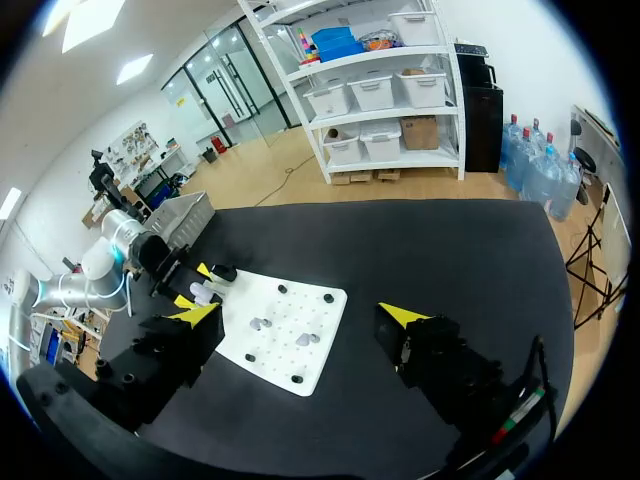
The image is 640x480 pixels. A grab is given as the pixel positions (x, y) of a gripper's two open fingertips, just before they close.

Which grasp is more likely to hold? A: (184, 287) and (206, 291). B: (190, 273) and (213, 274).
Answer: B

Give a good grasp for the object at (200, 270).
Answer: [[197, 281], [209, 262]]

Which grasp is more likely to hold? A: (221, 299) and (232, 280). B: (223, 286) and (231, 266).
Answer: B

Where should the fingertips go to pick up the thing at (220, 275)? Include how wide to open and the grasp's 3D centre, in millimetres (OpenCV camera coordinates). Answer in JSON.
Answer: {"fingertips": [[221, 290], [234, 262]], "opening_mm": 65, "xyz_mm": [-153, 85, 388]}

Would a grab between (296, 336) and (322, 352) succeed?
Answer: Yes

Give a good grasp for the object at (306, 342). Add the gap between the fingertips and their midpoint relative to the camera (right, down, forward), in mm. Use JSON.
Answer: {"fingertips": [[295, 335], [325, 352]], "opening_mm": 52, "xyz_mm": [4, 145, 251]}

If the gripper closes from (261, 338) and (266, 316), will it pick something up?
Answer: Yes

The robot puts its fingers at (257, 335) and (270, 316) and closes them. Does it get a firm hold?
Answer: Yes

